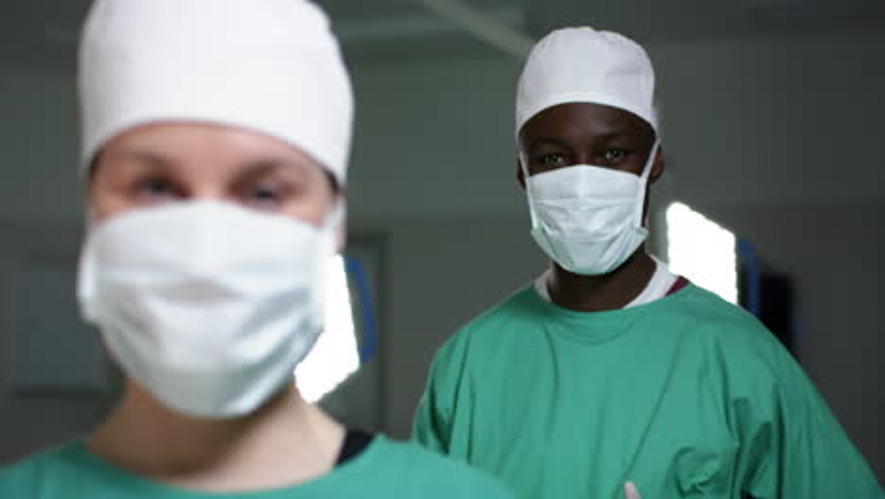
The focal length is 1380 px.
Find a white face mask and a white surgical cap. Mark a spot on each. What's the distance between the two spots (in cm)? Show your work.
White face mask: at (207, 301), depth ≈ 93.8 cm
White surgical cap: at (587, 74), depth ≈ 151.0 cm
Gap in the image plane ≈ 39.1 cm
Depth gap = 151.0 - 93.8 = 57.2 cm
Distance = sqrt(gap in the image plane^2 + depth gap^2) = sqrt(39.1^2 + 57.2^2) = 69.3 cm
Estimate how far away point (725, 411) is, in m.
1.408
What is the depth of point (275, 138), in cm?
98.0
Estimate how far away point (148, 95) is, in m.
0.959
